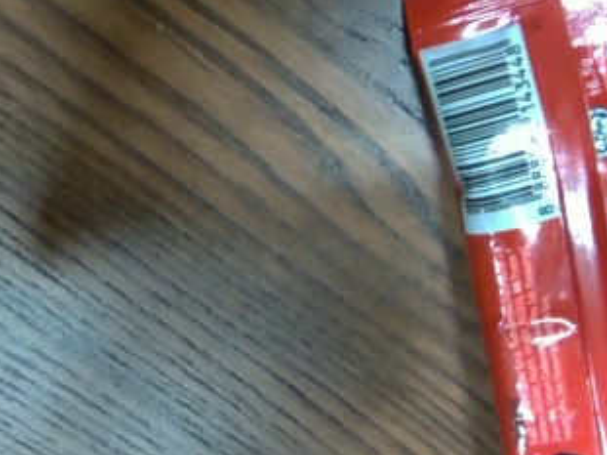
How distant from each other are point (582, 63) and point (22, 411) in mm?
126

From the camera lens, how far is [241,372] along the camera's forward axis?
0.431ft

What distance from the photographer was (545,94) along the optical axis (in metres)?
0.11

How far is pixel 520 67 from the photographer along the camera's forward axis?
4.39 inches

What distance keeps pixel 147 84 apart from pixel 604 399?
0.10 m

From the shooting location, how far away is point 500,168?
0.375 ft

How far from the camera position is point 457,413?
0.14 metres

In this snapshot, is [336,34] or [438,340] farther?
[438,340]

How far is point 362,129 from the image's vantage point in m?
0.12

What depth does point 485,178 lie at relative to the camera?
116 mm

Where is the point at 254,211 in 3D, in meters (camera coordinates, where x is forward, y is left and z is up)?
(0.121, 0.010, 0.003)

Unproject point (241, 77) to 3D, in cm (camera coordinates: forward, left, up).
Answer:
(11.3, 1.1, 2.6)

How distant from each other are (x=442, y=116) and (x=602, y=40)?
26 millimetres

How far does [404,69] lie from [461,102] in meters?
0.01

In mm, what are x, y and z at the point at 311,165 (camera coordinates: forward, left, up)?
(119, -1, 11)

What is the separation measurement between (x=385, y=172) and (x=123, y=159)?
0.05 m

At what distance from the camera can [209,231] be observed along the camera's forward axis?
0.12 metres

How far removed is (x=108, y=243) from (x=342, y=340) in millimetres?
51

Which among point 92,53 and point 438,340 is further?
point 438,340

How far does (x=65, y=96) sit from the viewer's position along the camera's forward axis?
0.364 feet
